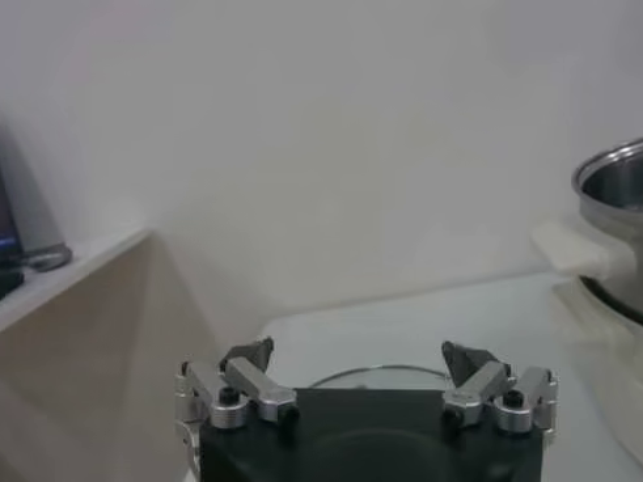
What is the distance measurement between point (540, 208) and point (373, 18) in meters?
0.354

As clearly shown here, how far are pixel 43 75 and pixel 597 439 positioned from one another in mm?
883

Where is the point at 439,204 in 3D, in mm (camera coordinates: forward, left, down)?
(638, -176, -53)

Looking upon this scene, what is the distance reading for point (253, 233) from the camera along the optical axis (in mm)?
714

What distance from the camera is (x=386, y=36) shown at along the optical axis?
59.0 centimetres

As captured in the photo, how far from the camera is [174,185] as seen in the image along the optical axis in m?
0.720

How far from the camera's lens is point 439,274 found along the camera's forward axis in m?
0.665

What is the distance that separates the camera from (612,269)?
0.254 m

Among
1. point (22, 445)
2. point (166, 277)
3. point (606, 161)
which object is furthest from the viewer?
point (22, 445)

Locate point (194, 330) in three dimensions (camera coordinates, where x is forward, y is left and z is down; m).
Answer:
(0.796, 0.231, 0.164)

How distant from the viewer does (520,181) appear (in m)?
0.606

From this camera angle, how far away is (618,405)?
312 mm

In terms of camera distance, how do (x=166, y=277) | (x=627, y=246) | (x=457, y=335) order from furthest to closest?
1. (x=166, y=277)
2. (x=457, y=335)
3. (x=627, y=246)

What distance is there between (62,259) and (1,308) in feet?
0.409

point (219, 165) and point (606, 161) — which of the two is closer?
point (606, 161)

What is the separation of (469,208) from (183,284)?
1.634ft

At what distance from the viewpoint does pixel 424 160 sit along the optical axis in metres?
0.625

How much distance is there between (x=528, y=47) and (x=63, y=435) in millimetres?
1145

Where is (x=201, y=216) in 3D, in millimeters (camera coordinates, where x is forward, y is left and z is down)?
(726, 199, -40)

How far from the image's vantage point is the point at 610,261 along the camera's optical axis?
0.253 metres

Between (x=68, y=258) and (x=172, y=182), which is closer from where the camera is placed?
(x=68, y=258)

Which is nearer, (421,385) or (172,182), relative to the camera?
(421,385)

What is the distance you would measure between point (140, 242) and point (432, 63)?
0.557 meters
